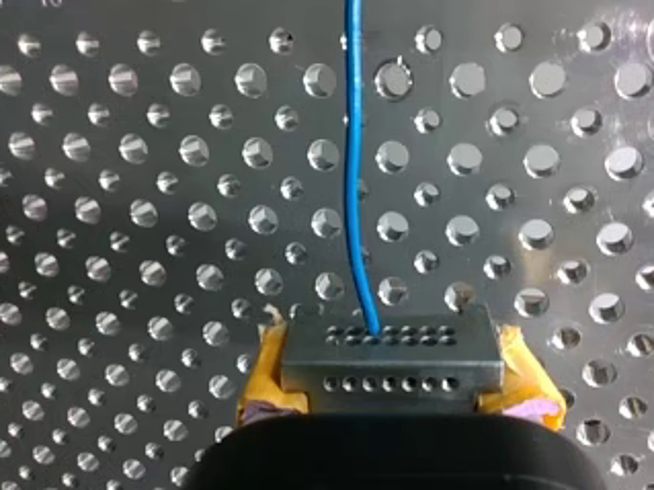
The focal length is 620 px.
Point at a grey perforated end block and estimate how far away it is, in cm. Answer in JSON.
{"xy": [417, 370], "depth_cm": 10.8}
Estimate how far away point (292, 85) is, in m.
0.170
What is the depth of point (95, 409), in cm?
22.7
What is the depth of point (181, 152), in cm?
18.4
